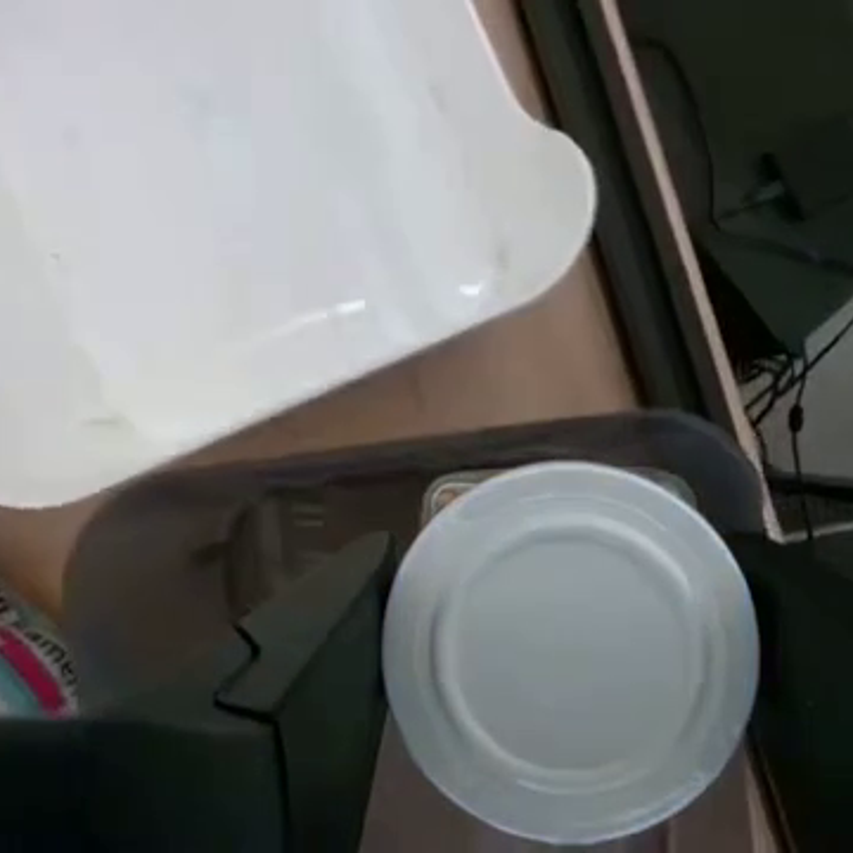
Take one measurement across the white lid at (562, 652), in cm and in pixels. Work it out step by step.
True size ≈ 4.3 cm
Opposite edges: (385, 652), (757, 652)
Size in the image = 757 - 385 = 372 px
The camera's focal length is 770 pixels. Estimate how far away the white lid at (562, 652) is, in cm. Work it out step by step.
Depth = focal length × true size / size in the image = 770 × 4.3 / 372 = 8.9 cm
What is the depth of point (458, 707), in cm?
8.6
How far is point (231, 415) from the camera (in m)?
0.217
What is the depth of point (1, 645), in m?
0.194
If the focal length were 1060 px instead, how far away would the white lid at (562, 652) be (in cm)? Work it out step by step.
Depth = focal length × true size / size in the image = 1060 × 4.3 / 372 = 12.3 cm
